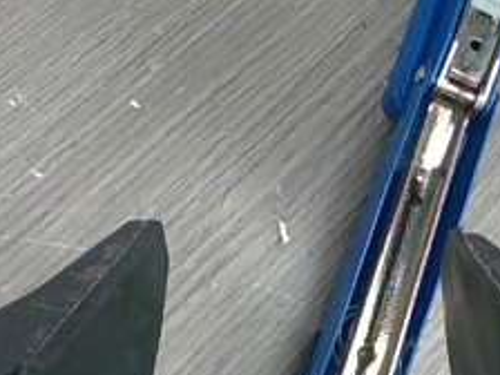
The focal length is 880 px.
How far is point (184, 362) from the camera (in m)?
0.240
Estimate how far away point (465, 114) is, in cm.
25.8
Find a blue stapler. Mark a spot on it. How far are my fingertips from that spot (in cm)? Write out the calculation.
Where the fingertips would meet: at (299, 243), depth ≈ 14.9 cm
Blue stapler: at (443, 85), depth ≈ 25.7 cm
Forward = object depth - fingertip depth = 25.7 - 14.9 = 10.8 cm
Right of the fingertips ≈ 4.0 cm
Down from the fingertips ≈ -3.4 cm
Straight-line distance = sqrt(forward^2 + right^2 + down^2) = sqrt(10.8^2 + 4.0^2 + (-3.4)^2) = 12.0 cm
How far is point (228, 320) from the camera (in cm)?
24.7
